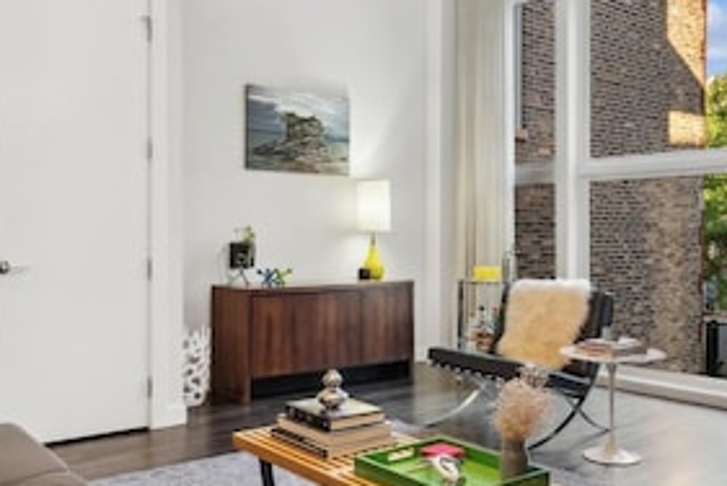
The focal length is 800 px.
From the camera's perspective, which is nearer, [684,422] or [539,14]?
[684,422]

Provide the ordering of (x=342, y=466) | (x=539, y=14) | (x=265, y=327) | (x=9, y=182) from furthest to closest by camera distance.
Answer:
(x=539, y=14) → (x=265, y=327) → (x=9, y=182) → (x=342, y=466)

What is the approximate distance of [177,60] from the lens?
4646 mm

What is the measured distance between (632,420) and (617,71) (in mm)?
2607

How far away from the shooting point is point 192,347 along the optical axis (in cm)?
508

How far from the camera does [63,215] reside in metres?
4.19

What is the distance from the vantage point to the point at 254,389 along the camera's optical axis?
5259mm

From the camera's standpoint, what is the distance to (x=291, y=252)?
594cm

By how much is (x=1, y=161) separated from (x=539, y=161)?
12.8 ft

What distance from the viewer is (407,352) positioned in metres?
5.98

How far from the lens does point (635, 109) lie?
5.66 metres

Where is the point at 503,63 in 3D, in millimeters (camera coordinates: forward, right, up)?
(6253, 1110, 1421)

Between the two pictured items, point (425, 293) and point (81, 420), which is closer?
point (81, 420)

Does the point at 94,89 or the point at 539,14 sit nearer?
the point at 94,89

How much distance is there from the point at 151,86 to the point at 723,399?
3.93 meters

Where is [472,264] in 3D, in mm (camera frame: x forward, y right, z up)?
(6504, 896, -178)

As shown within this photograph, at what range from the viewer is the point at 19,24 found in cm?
404

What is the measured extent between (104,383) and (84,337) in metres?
0.28

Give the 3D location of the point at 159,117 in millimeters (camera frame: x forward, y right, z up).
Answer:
(4489, -1128, 699)

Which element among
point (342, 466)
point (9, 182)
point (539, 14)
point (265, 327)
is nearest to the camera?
point (342, 466)

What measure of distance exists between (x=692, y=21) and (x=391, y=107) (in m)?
2.36

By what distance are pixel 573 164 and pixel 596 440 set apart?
243cm

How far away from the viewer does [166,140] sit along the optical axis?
4.54 metres
